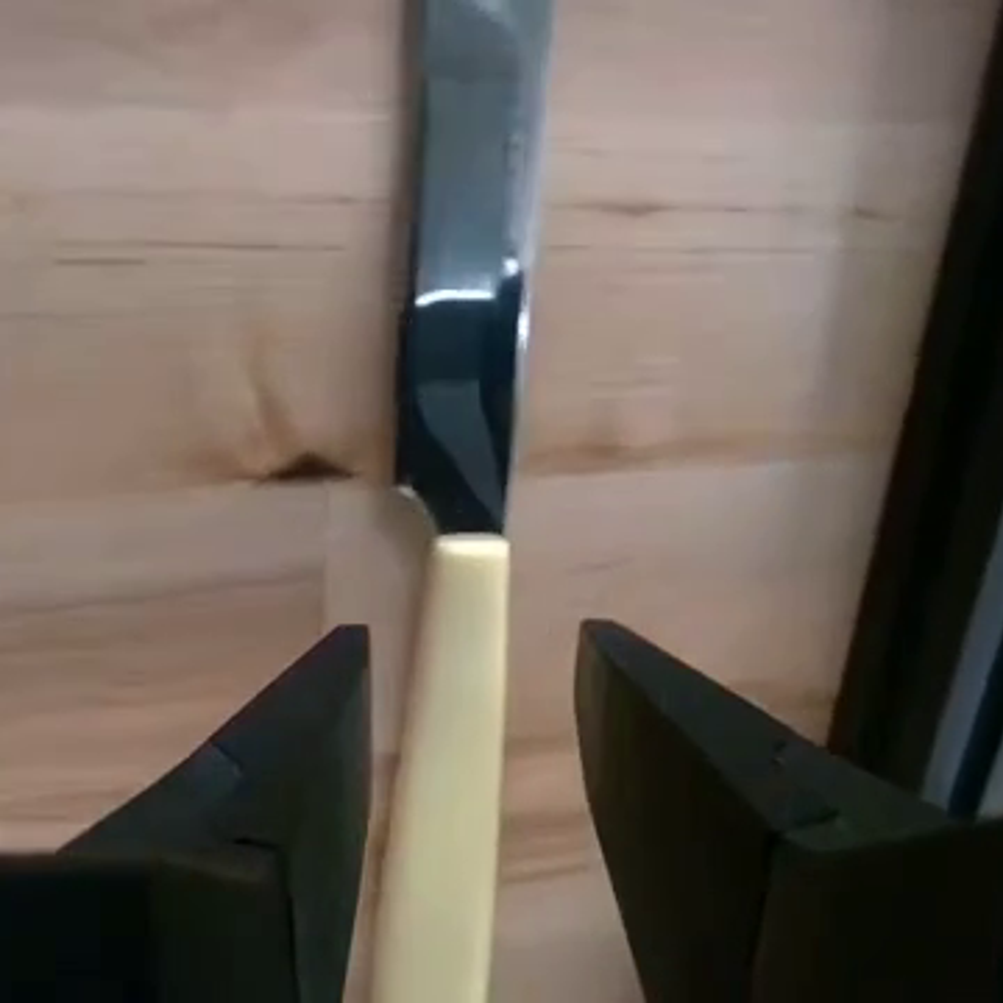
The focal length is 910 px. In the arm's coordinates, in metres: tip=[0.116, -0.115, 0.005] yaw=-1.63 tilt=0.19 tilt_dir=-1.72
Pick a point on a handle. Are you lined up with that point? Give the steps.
Handle: at (438, 876)
Going straight down, the gripper lands at: (440, 594)
Offset right in the image ~ 0.000 m
Offset up in the image ~ -0.047 m
Image right, in the arm's axes = (cos(yaw), sin(yaw)) = (cos(-1.63), sin(-1.63)) = (-0.059, -0.998)
Image up, in the arm's axes = (-sin(yaw), cos(yaw)) = (0.998, -0.059)
Move = offset right * image right + offset up * image up = 0.000 * (-0.059, -0.998) + (-0.047) * (0.998, -0.059) = (-0.047, 0.003) m
New position = tip + move = (0.116, -0.115) + (-0.047, 0.003) = (0.069, -0.112) m
Length of the move = sqrt((-0.047)**2 + 0.003**2) = 0.047 m
Lined up (within 0.02 m)? 0.047 >= 0.02, so no
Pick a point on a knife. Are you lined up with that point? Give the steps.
Knife: at (483, 51)
Going straight down, the gripper lands at: (440, 594)
Offset right in the image ~ 0.005 m
Offset up in the image ~ 0.068 m
Image right, in the arm's axes = (cos(yaw), sin(yaw)) = (cos(-1.63), sin(-1.63)) = (-0.059, -0.998)
Image up, in the arm's axes = (-sin(yaw), cos(yaw)) = (0.998, -0.059)
Move = offset right * image right + offset up * image up = 0.005 * (-0.059, -0.998) + 0.068 * (0.998, -0.059) = (0.068, -0.009) m
New position = tip + move = (0.116, -0.115) + (0.068, -0.009) = (0.184, -0.124) m
Length of the move = sqrt(0.068**2 + (-0.009)**2) = 0.069 m
Lined up (within 0.02 m)? 0.069 >= 0.02, so no
